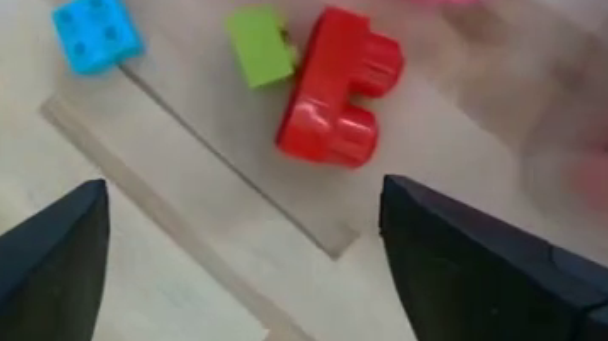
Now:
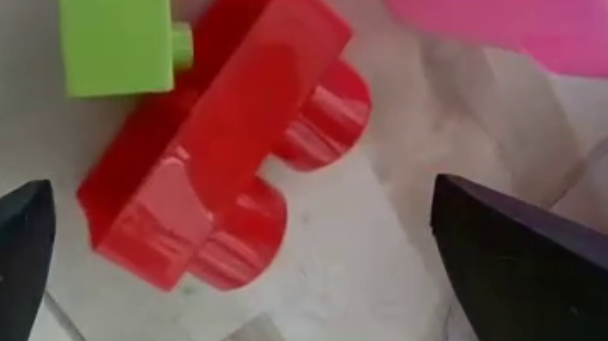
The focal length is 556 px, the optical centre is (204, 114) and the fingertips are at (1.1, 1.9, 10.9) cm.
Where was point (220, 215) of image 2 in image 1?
[334, 128]
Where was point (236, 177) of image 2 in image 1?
[335, 106]
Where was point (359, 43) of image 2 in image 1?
[401, 25]
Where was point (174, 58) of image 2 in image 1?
[289, 61]
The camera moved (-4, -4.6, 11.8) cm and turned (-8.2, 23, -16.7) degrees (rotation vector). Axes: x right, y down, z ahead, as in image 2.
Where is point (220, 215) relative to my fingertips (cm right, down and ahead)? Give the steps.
Match in image 1: (334, 128)
Lens distortion: small
Without the rotation = (334, 128) rotated by (8.2, -23, 16.7) degrees = (113, 52)
Parallax in y = 52 - 215 = -163 px
Pixels from centre = 52 - 114 = -62 px
Depth = (focal length * move down - pixels from centre * move ahead) / parallax = (556 * (-4.6) - (-62) * 11.8) / (-163) = (-2557.6 - (-731.6)) / (-163) = -1826 / (-163) = 11.2 cm
Right of the camera = (x - centre x) * depth / focal length = (220 - 204) * 11.2 / 556 = 0.3 cm
Down from the camera = (y - centre y) * depth / focal length = (215 - 114) * 11.2 / 556 = 2.0 cm
From the fingertips = (right, down, depth) - fingertips = (0.3, 2.0, 11.2) - (1.1, 1.9, 10.9) = (-0.8, 0.1, 0.3) cm
Would the fingertips close on that exact spot? yes
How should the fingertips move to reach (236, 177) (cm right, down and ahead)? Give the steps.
Match in image 1: (335, 106)
Lens distortion: small
Without the rotation = (335, 106) rotated by (8.2, -23, 16.7) degrees = (120, 32)
Parallax in y = 32 - 177 = -145 px
Pixels from centre = 32 - 114 = -82 px
Depth = (focal length * move down - pixels from centre * move ahead) / parallax = (556 * (-4.6) - (-82) * 11.8) / (-145) = (-2557.6 - (-967.6)) / (-145) = -1590 / (-145) = 11.0 cm
Right of the camera = (x - centre x) * depth / focal length = (236 - 204) * 11.0 / 556 = 0.6 cm
Down from the camera = (y - centre y) * depth / focal length = (177 - 114) * 11.0 / 556 = 1.2 cm
From the fingertips = (right, down, depth) - fingertips = (0.6, 1.2, 11.0) - (1.1, 1.9, 10.9) = (-0.5, -0.7, 0.1) cm
Would the fingertips close on that exact spot? yes
